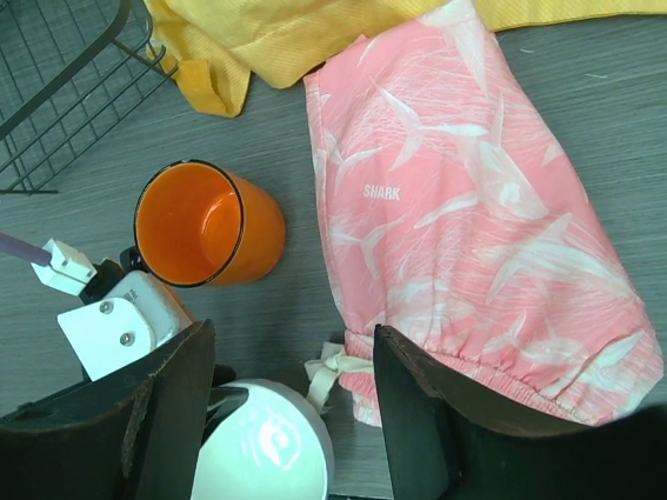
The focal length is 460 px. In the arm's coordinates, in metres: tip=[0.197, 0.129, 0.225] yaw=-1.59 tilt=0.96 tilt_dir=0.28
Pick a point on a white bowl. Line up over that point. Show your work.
White bowl: at (265, 470)
Going straight down, the gripper lands at: (394, 314)
Gap right in the image ≈ -0.097 m
Gap up in the image ≈ -0.117 m
Image right, in the arm's axes = (cos(yaw), sin(yaw)) = (cos(-1.59), sin(-1.59)) = (-0.019, -1.000)
Image up, in the arm's axes = (-sin(yaw), cos(yaw)) = (1.000, -0.019)
Move = gap right × image right + gap up × image up = -0.097 × (-0.019, -1.000) + (-0.117) × (1.000, -0.019) = (-0.115, 0.099) m
New position = tip + move = (0.197, 0.129) + (-0.115, 0.099) = (0.082, 0.228) m
Length of the move = √((-0.115)² + 0.099²) = 0.152 m
Lined up before the move (within 0.02 m)? 0.152 ≥ 0.02, so no
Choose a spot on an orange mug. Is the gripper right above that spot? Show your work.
Orange mug: at (207, 228)
Going straight down, the gripper lands at: (394, 314)
Gap right in the image ≈ -0.167 m
Gap up in the image ≈ 0.069 m
Image right, in the arm's axes = (cos(yaw), sin(yaw)) = (cos(-1.59), sin(-1.59)) = (-0.019, -1.000)
Image up, in the arm's axes = (-sin(yaw), cos(yaw)) = (1.000, -0.019)
Move = gap right × image right + gap up × image up = -0.167 × (-0.019, -1.000) + 0.069 × (1.000, -0.019) = (0.072, 0.166) m
New position = tip + move = (0.197, 0.129) + (0.072, 0.166) = (0.269, 0.295) m
Length of the move = √(0.072² + 0.166²) = 0.181 m
Lined up (within 0.02 m)? 0.181 ≥ 0.02, so no
